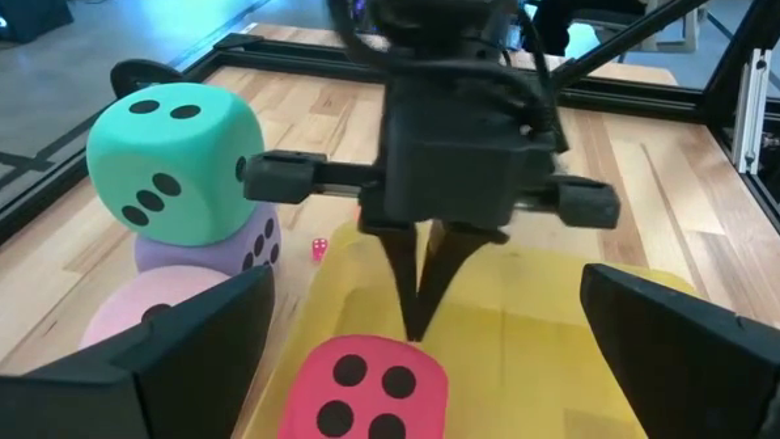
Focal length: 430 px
**Question:** Which sideways direction, as seen in the image, moves the gripper away from the cyan die @ (177, 151)?
1: left 2: right
**Answer:** 2

**Question:** to avoid bumping into the purple die @ (236, 249), should the gripper go left or right?
1: right 2: left
**Answer:** 1

**Question:** If the gripper heads right from where it is now, is it moving away from the red die @ (367, 387)?
1: No 2: Yes
**Answer:** 2

